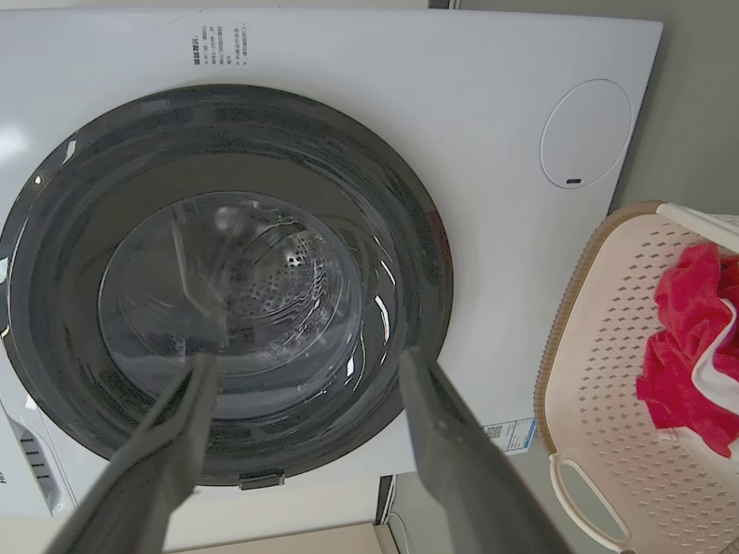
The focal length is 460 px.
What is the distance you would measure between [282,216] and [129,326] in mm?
236

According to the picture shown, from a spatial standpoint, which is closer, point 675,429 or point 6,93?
point 6,93

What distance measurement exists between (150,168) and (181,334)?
23.4cm

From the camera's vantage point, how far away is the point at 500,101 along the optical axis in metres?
0.539

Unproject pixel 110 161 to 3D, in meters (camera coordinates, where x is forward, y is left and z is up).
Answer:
(0.426, 0.251, 0.114)

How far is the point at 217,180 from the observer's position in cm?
46.8

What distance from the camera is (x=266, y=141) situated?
1.511 feet

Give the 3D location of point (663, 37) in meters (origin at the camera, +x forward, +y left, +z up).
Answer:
(0.585, -0.332, 0.270)

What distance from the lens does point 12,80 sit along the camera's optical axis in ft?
1.282

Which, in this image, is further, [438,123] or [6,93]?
[438,123]

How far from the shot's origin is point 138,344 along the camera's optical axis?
54.7 centimetres

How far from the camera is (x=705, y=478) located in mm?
504

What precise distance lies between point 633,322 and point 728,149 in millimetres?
194

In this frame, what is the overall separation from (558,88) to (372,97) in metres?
0.216

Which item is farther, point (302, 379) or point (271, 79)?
point (302, 379)

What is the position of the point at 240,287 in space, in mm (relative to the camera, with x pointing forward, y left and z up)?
(591, 170, -13)

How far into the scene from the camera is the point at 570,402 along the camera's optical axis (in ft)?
1.837

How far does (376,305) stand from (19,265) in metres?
0.408

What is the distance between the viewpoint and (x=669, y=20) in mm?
576

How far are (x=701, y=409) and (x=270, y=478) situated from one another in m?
0.522

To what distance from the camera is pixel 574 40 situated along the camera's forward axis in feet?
1.761
